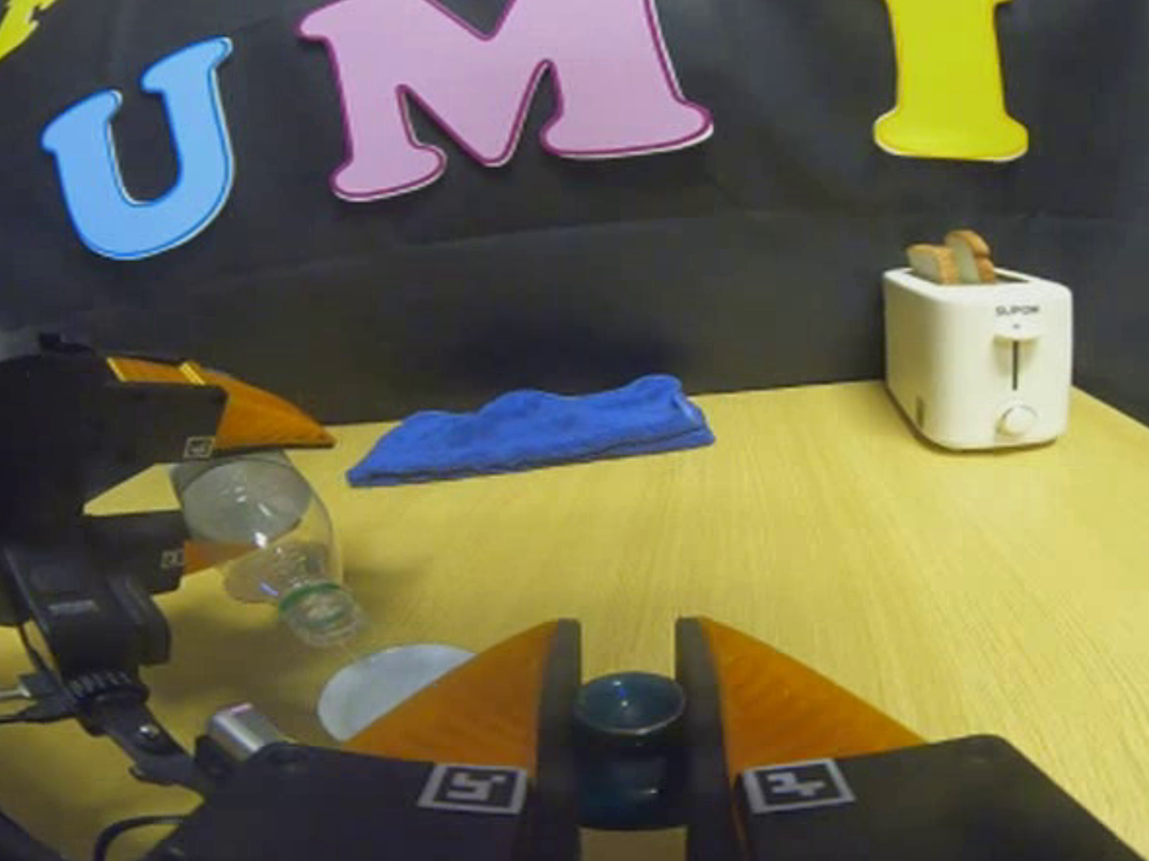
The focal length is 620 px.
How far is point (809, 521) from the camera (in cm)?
42.7
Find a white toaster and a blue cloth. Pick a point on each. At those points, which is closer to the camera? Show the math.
White toaster: pixel (978, 337), depth: about 41.6 cm
Blue cloth: pixel (529, 430), depth: about 63.2 cm
Compare the depths: 41.6 < 63.2
Closer: white toaster
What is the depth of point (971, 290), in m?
0.436
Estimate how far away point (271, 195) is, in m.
0.577
